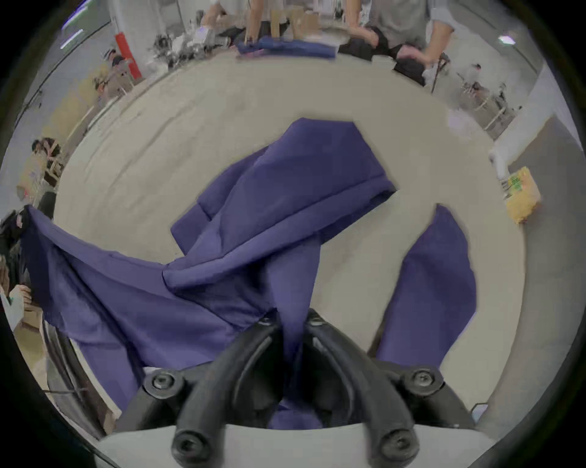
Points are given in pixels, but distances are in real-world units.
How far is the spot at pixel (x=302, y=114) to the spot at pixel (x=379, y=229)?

around 20.4 centimetres

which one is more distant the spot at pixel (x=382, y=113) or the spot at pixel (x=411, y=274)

the spot at pixel (x=382, y=113)

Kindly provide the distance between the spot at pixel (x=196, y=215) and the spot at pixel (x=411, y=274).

around 23.6 centimetres

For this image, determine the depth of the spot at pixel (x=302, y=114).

around 22.7 centimetres

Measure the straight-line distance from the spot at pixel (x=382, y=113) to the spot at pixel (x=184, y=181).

around 34.3 centimetres

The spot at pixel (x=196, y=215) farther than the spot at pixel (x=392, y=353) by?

around 4.7 centimetres

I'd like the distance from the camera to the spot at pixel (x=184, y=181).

around 19.1 centimetres

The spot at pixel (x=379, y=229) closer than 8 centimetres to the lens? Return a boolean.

false

